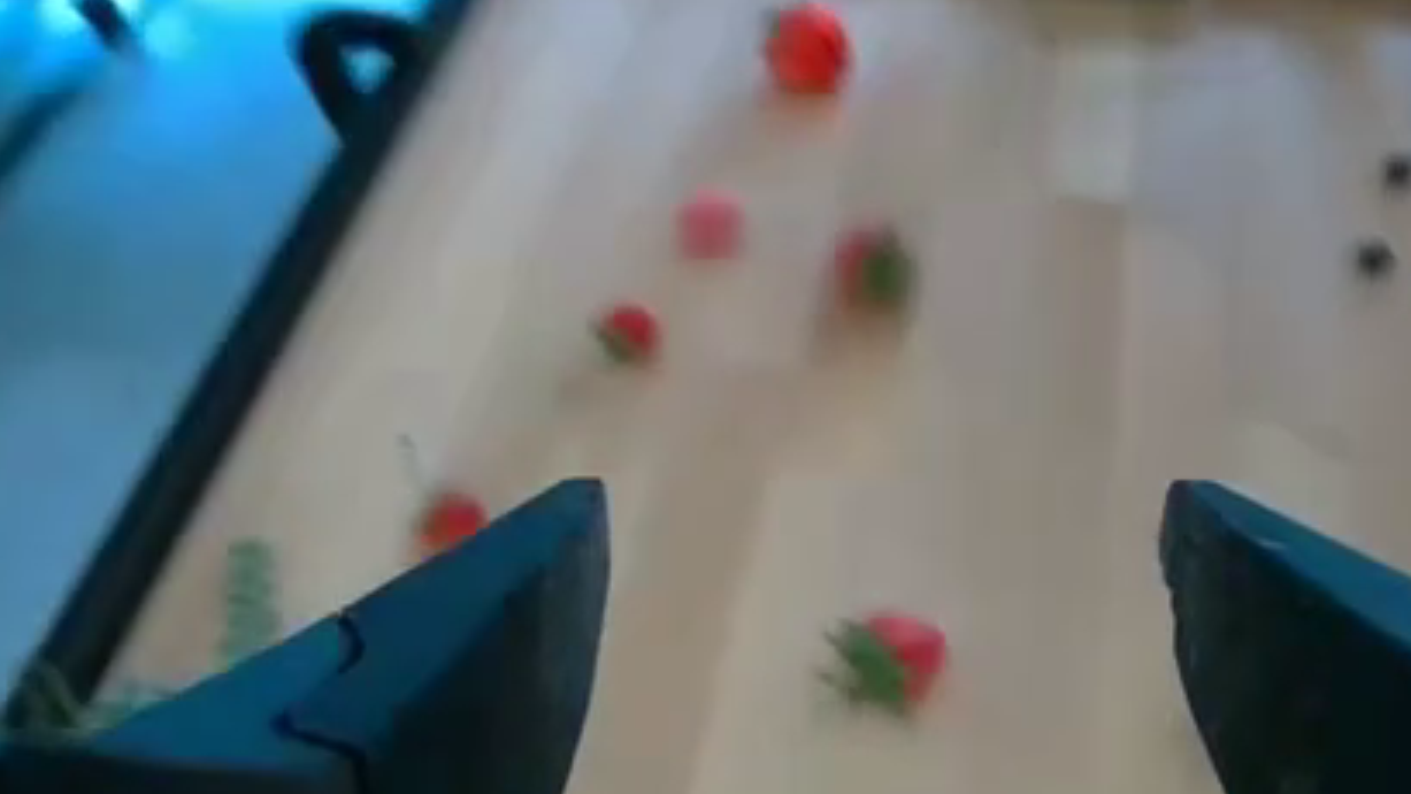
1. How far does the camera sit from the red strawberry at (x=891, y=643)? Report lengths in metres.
0.402 m
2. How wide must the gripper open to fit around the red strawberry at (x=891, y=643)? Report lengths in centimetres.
3.8 cm
